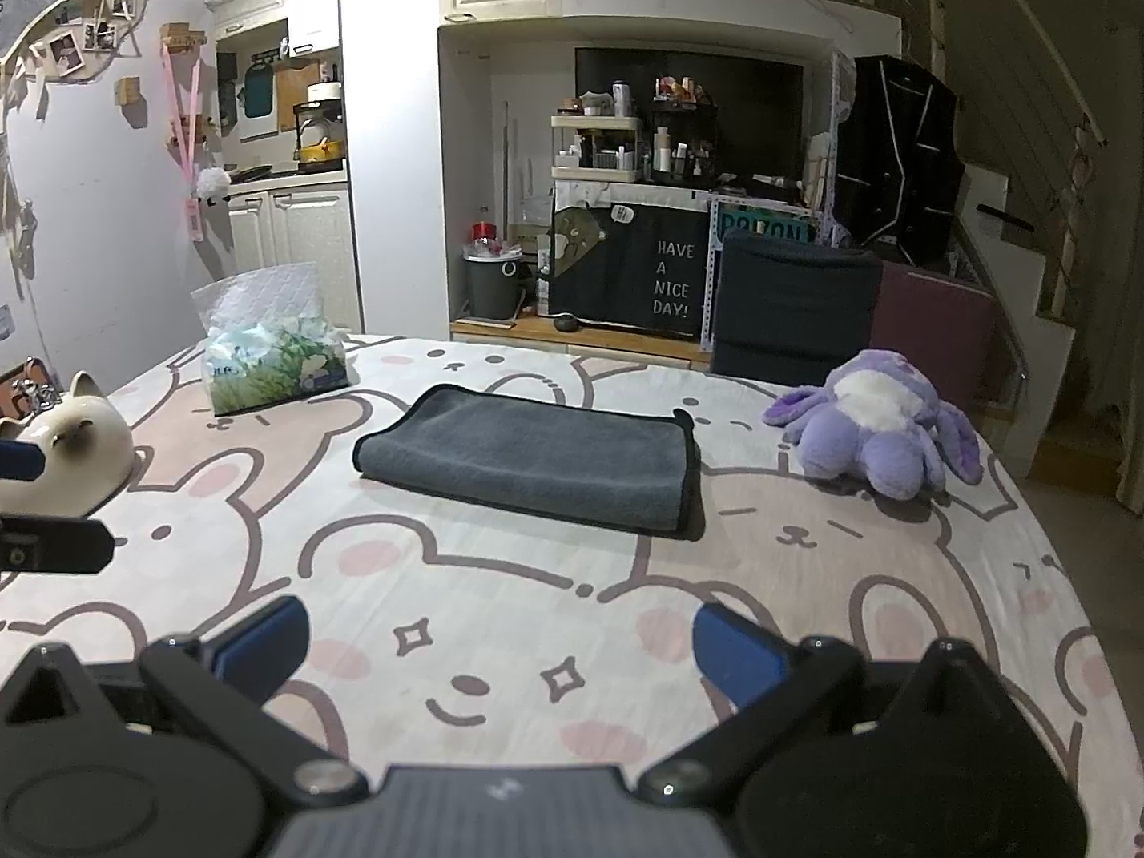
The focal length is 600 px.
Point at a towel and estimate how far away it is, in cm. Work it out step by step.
Position in the image: (532, 457)
Opposite edges: (360, 438), (700, 476)
Apparent span = sqrt((700 - 360)**2 + (476 - 438)**2) = 342 px
Real span ~ 31.5 cm
Distance = focal length * real span / apparent span = 600 * 31.5 / 342 = 55.3 cm
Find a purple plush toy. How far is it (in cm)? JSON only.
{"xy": [876, 425], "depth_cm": 48.5}
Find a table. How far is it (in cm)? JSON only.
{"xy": [504, 582], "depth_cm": 42.8}
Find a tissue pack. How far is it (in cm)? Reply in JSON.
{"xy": [275, 369], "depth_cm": 66.6}
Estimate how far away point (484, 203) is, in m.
2.490
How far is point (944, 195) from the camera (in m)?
1.450
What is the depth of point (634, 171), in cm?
202.1
